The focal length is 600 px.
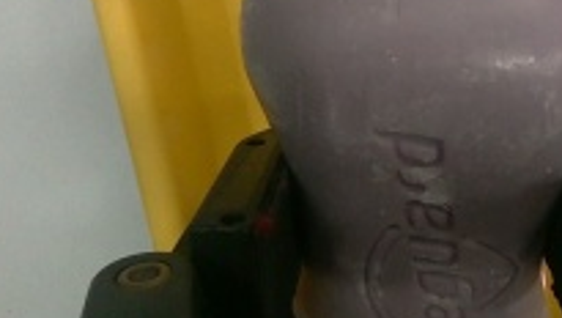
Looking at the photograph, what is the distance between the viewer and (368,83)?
64 mm

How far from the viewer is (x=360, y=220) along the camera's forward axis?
2.88 inches

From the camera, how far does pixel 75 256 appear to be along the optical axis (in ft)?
0.49

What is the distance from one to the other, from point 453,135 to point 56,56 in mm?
106

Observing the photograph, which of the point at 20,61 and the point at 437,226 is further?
the point at 20,61

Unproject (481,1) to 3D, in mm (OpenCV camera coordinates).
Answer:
(22, -17, 62)

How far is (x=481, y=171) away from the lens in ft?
0.22

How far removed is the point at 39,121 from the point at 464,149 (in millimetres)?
110

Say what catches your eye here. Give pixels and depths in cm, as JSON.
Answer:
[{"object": "dish", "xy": [132, 6], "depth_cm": 10.3}]

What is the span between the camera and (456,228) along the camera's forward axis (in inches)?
2.78

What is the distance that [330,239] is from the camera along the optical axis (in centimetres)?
7.8

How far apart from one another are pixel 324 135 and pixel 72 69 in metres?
0.09

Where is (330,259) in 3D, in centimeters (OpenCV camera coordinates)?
(0.7, 1.3, 8.0)

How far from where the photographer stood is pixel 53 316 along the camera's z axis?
15.3 cm

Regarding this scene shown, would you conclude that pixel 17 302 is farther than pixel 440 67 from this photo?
Yes

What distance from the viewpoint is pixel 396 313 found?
0.257ft
